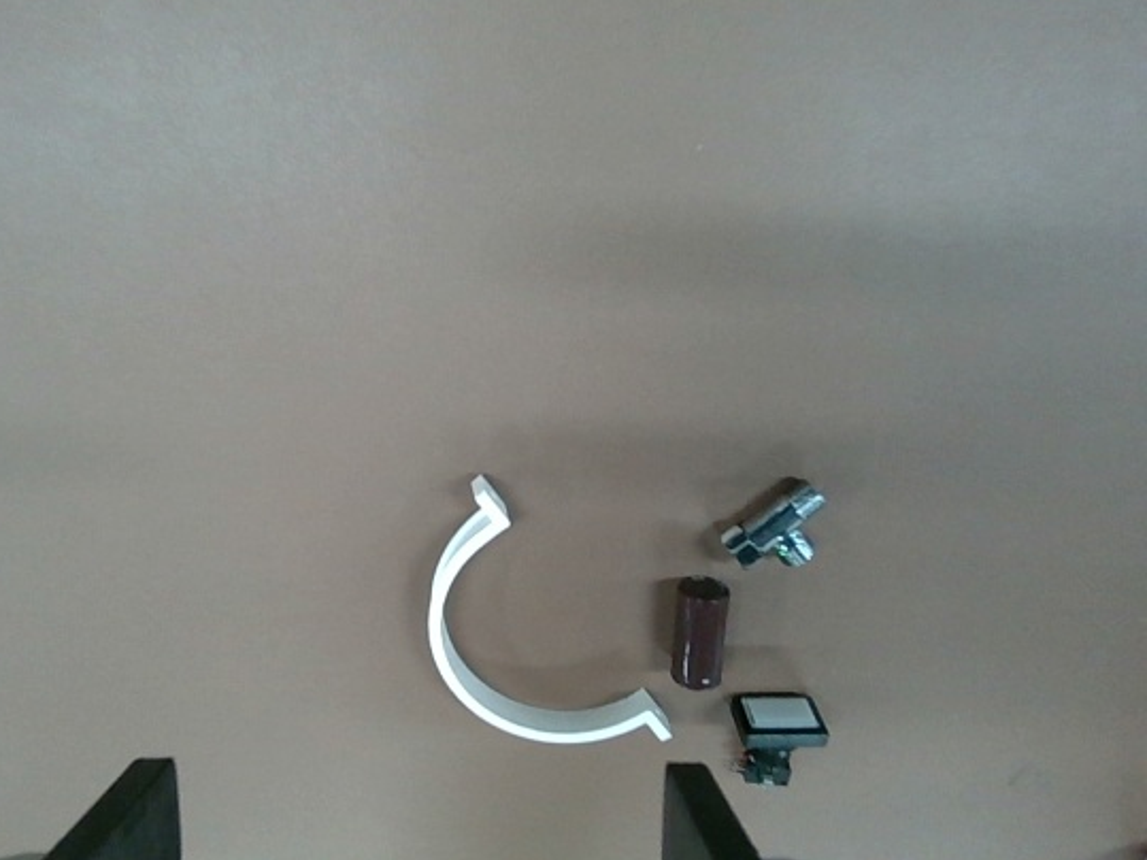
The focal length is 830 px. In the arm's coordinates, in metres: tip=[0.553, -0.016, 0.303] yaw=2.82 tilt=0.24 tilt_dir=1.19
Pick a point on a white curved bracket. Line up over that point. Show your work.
White curved bracket: at (441, 639)
Going straight down, the gripper lands at: (461, 427)
Offset right in the picture ≈ -0.014 m
Offset up in the picture ≈ -0.124 m
Picture right, in the arm's axes = (cos(yaw), sin(yaw)) = (cos(2.82), sin(2.82)) = (-0.949, 0.316)
Picture up, in the arm's axes = (-sin(yaw), cos(yaw)) = (-0.316, -0.949)
Move = offset right × picture right + offset up × picture up = -0.014 × (-0.949, 0.316) + (-0.124) × (-0.316, -0.949) = (0.052, 0.113) m
Target = tip + move = (0.553, -0.016) + (0.052, 0.113) = (0.605, 0.097) m
Distance to move = √(0.052² + 0.113²) = 0.124 m
Lined up already (within 0.02 m)? 0.124 ≥ 0.02, so no
